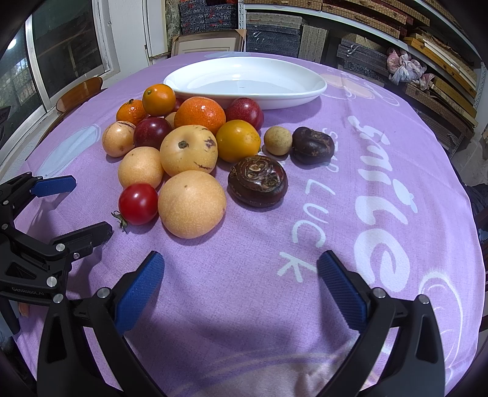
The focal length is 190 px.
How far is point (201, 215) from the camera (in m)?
0.11
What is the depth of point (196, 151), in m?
0.13
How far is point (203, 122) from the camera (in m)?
0.15
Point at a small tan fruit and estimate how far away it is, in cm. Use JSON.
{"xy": [278, 141], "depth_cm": 15.7}
